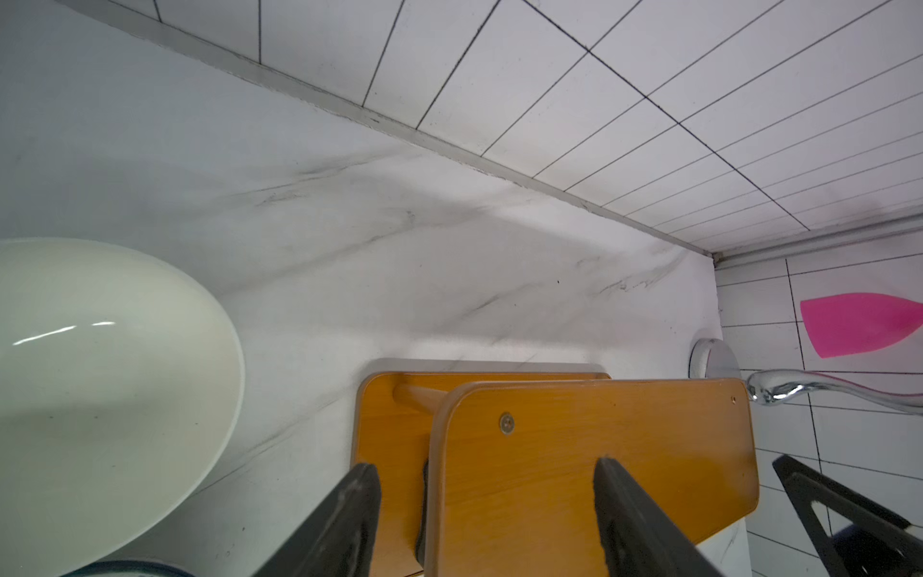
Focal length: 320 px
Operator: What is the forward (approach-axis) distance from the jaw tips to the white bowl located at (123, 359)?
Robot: around 7.9 cm
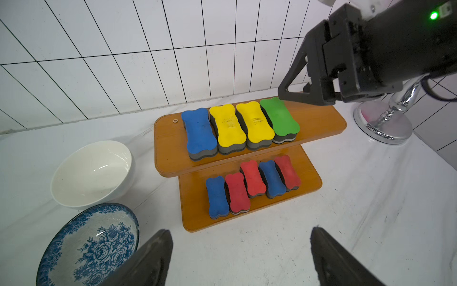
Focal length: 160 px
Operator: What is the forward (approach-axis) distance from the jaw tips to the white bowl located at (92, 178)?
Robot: around 18.8 cm
